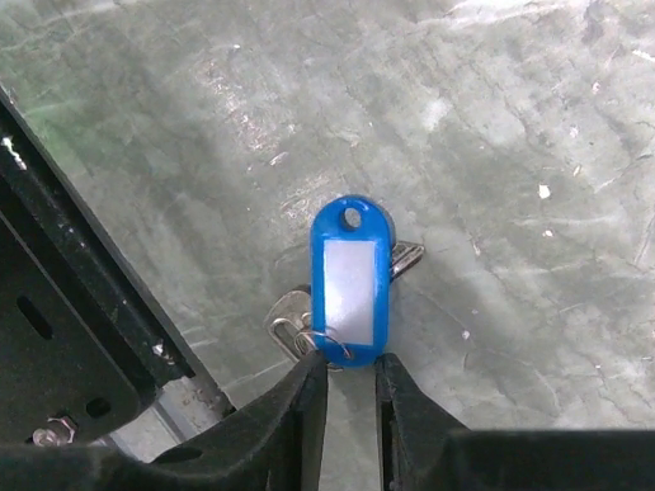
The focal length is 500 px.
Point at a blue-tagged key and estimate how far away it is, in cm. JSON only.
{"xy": [352, 235], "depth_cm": 13.5}
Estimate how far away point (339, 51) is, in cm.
12.6
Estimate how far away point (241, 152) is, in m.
0.14
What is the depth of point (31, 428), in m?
0.18
